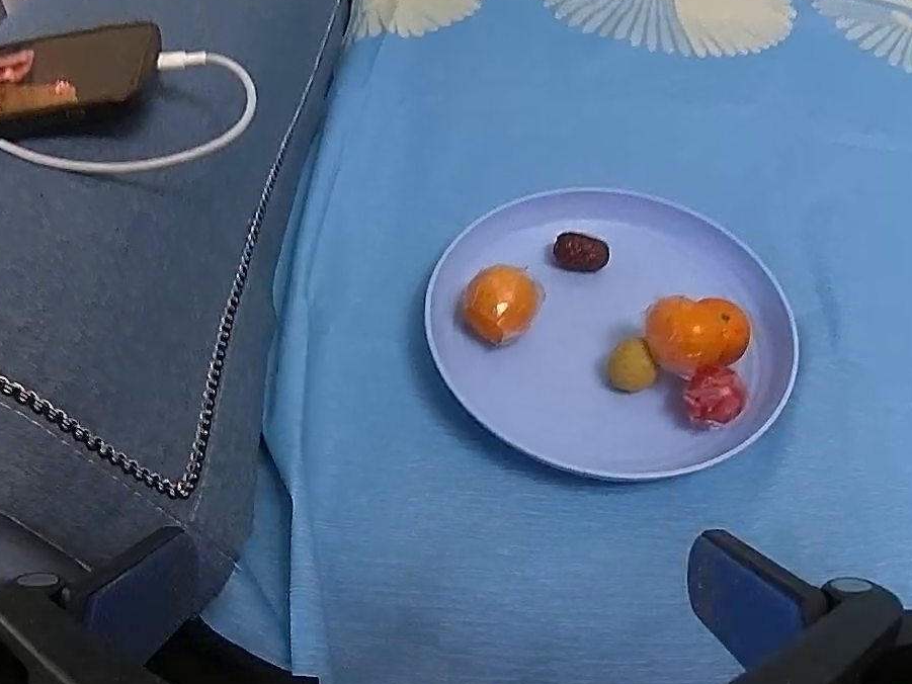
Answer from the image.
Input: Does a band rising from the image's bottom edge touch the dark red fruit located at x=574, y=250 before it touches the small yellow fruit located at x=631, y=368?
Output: No.
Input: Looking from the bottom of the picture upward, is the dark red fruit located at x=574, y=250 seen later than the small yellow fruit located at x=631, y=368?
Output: Yes.
